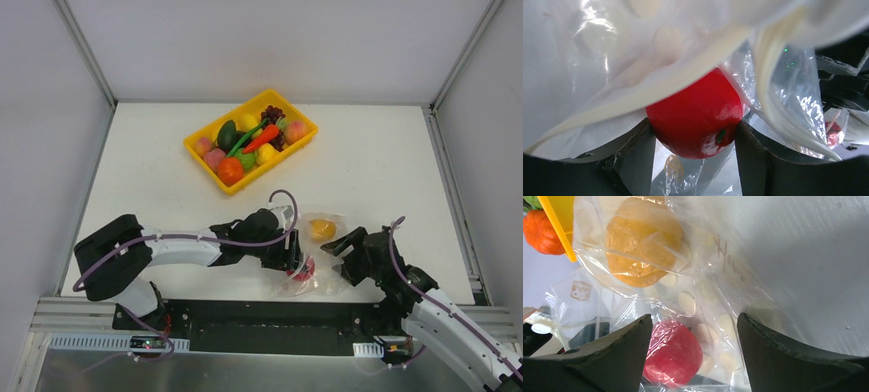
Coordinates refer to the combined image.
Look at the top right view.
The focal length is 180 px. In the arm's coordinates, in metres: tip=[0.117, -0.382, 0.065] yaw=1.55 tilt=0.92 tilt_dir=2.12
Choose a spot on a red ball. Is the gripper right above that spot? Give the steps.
Red ball: pixel (694, 110)
Spot straight below the gripper: (693, 123)
Gap right in the picture ~ -0.023 m
Gap up in the picture ~ 0.028 m
Picture right, in the arm's axes = (cos(yaw), sin(yaw)) = (cos(1.55), sin(1.55)) = (0.021, 1.000)
Picture up, in the arm's axes = (-sin(yaw), cos(yaw)) = (-1.000, 0.021)
Move = gap right * picture right + gap up * picture up = -0.023 * (0.021, 1.000) + 0.028 * (-1.000, 0.021) = (-0.028, -0.022) m
New position = tip + move = (0.117, -0.382) + (-0.028, -0.022) = (0.089, -0.404) m
Distance to move = sqrt((-0.028)**2 + (-0.022)**2) = 0.036 m
Lined up (within 0.02 m)? 0.036 >= 0.02, so no
